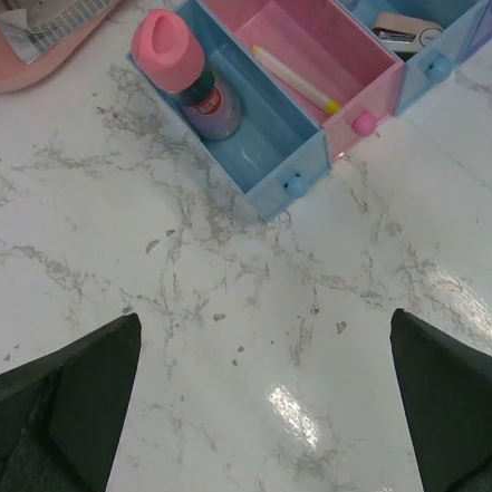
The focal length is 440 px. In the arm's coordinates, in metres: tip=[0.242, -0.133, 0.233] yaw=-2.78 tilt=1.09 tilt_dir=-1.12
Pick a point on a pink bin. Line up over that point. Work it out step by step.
Pink bin: pixel (310, 34)
Where the gripper would land: (315, 345)
Error right in the picture ≈ 0.006 m
Error up in the picture ≈ 0.281 m
Picture right, in the arm's axes = (cos(yaw), sin(yaw)) = (cos(-2.78), sin(-2.78)) = (-0.935, -0.354)
Picture up, in the arm's axes = (-sin(yaw), cos(yaw)) = (0.354, -0.935)
Move = error right × picture right + error up × picture up = 0.006 × (-0.935, -0.354) + 0.281 × (0.354, -0.935) = (0.094, -0.265) m
Target = tip + move = (0.242, -0.133) + (0.094, -0.265) = (0.336, -0.398) m
Length of the move = √(0.094² + (-0.265)²) = 0.281 m
Lined up before the move (within 0.02 m)? 0.281 ≥ 0.02, so no
